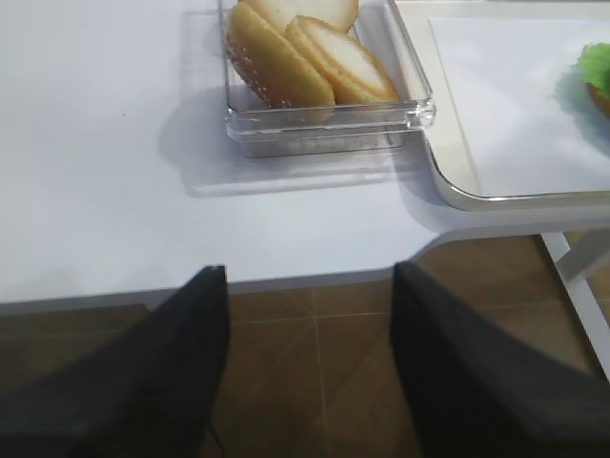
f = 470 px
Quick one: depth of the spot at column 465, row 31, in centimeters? 44.6 cm
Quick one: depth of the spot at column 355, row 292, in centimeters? 112.2 cm
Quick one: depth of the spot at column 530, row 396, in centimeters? 6.0 cm
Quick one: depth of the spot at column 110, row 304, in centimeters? 29.0 cm
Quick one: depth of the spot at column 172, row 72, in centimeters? 40.1 cm
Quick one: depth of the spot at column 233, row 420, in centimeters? 95.7 cm
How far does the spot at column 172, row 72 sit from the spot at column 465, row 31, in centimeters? 27.4 cm
